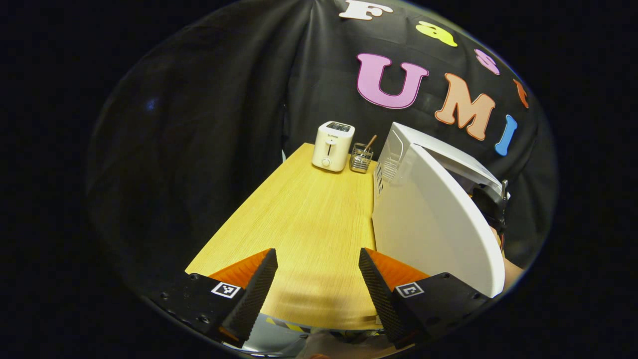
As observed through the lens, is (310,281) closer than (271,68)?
Yes

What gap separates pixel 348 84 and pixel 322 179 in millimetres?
507

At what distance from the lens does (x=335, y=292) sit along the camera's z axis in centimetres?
21.6

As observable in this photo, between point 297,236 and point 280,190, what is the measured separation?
166 millimetres

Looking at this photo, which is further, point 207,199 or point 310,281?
point 207,199

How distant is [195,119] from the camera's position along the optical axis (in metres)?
0.305

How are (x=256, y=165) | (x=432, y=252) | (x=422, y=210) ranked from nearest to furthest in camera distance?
1. (x=432, y=252)
2. (x=422, y=210)
3. (x=256, y=165)

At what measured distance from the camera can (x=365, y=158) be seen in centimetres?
58.7

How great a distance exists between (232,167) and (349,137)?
434 millimetres

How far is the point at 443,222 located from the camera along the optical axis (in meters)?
0.137

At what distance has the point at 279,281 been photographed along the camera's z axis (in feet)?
0.710

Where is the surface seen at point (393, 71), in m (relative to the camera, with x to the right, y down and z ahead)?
(0.318, -0.550, 0.474)

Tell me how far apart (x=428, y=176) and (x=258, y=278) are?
0.804 feet

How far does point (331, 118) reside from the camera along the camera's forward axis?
688 millimetres

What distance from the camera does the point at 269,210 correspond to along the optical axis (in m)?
0.355

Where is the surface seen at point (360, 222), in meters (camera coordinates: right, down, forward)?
(0.102, 0.114, 0.382)

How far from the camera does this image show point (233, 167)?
0.530 m

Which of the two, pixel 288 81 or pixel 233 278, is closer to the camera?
pixel 233 278

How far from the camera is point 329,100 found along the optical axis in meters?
0.640

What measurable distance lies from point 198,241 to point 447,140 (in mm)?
1175

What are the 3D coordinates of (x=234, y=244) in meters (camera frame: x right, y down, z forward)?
(-0.165, 0.134, 0.255)

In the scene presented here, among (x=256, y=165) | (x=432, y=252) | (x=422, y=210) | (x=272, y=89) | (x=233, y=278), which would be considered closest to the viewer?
(x=233, y=278)

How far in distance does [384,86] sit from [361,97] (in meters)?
0.124
